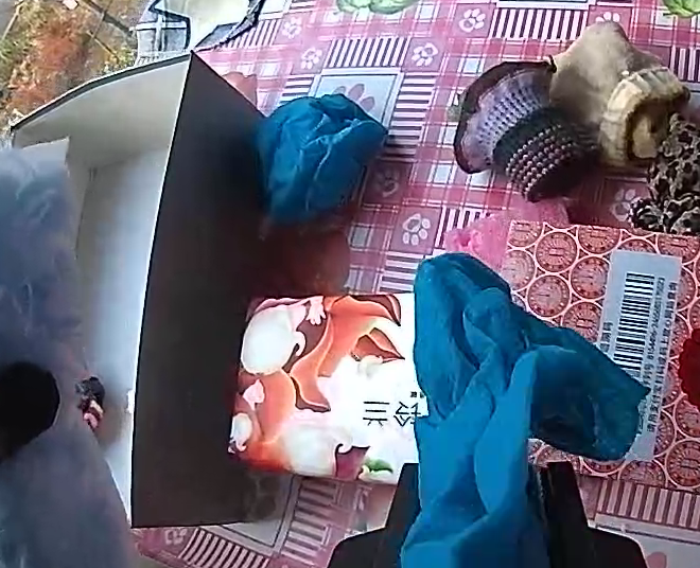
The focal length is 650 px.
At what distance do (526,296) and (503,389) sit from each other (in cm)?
10.4

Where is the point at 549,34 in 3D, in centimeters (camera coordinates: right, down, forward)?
(12.1, -16.1, 38.2)

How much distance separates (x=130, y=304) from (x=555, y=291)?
0.37m

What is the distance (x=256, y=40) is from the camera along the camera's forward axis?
49.9 cm

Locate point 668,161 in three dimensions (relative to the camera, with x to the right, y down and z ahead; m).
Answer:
(0.162, -0.066, 0.306)

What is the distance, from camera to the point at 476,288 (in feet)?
0.37

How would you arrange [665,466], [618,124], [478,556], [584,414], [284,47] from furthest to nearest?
[284,47] > [618,124] > [665,466] > [584,414] > [478,556]

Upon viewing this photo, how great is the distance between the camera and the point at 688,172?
29.0 cm

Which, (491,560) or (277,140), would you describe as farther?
(277,140)

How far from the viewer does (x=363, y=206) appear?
16.06 inches

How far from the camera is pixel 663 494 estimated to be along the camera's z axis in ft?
0.93

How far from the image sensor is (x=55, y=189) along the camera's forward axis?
6.49 inches

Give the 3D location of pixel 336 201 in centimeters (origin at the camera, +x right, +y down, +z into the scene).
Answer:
(-0.9, -5.0, 39.9)

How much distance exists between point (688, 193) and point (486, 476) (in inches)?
10.40

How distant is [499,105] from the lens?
1.074 feet

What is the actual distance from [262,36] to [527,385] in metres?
0.47

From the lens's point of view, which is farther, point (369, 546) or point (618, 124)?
point (618, 124)

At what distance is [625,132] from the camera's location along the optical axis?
1.025 ft

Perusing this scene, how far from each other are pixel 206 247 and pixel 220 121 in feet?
0.27

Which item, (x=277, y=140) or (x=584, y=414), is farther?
(x=277, y=140)

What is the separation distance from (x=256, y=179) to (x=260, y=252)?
50 millimetres

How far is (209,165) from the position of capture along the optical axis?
0.40m

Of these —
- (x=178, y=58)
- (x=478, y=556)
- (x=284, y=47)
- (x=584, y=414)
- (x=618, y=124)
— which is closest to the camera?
(x=478, y=556)
